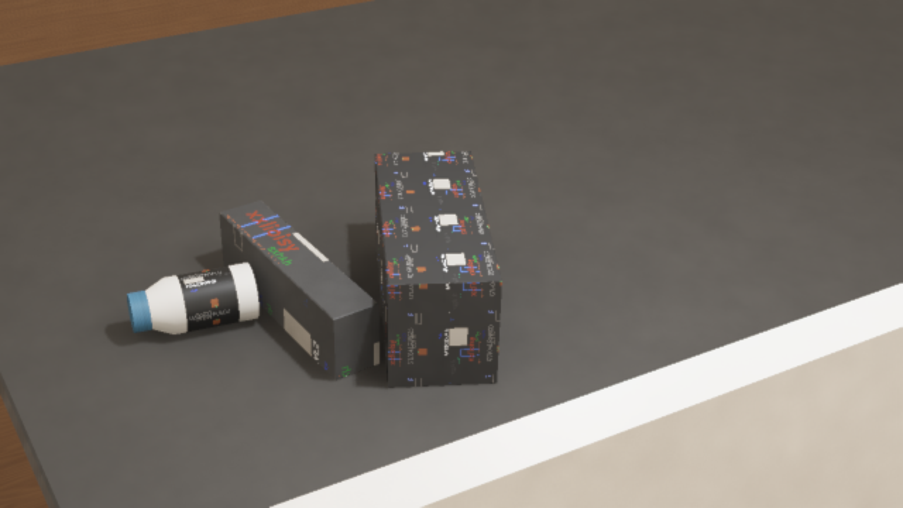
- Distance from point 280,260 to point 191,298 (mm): 71
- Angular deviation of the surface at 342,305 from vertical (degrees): 90
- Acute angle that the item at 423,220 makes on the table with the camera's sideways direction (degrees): 85
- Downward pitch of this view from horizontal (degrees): 31
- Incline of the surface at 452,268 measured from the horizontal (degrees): 0
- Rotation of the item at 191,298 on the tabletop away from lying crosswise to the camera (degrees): 22
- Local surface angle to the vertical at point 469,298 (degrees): 0
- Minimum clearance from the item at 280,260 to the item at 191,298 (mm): 5
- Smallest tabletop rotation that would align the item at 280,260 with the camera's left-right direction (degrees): 55
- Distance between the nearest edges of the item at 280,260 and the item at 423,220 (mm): 5
